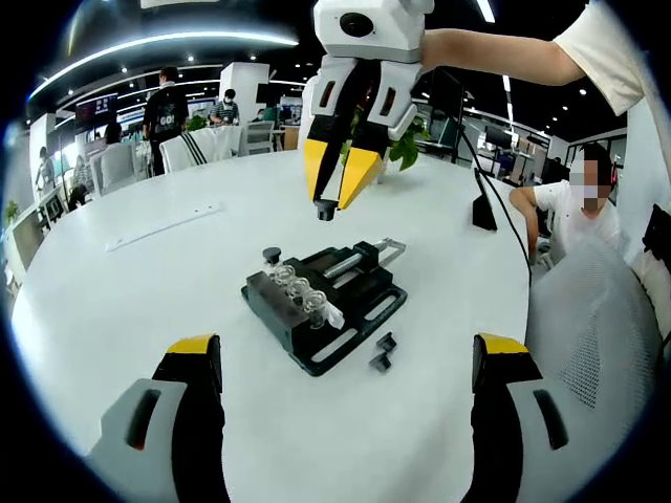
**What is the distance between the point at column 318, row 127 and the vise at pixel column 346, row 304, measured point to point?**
16 cm

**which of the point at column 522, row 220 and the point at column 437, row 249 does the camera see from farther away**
the point at column 522, row 220

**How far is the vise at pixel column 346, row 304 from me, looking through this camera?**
21 cm

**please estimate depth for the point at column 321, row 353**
18 cm

